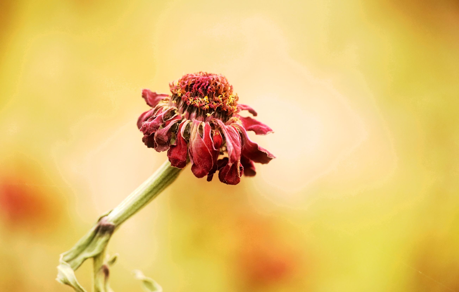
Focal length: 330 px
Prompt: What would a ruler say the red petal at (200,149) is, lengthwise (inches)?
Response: Approximately 0.7 in

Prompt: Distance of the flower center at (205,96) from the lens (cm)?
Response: Approximately 11.1 cm

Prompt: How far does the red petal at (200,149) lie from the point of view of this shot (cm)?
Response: Approximately 9.9 cm

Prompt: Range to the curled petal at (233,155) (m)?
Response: Approximately 0.099 m

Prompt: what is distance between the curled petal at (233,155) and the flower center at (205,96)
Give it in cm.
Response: Approximately 2.5 cm

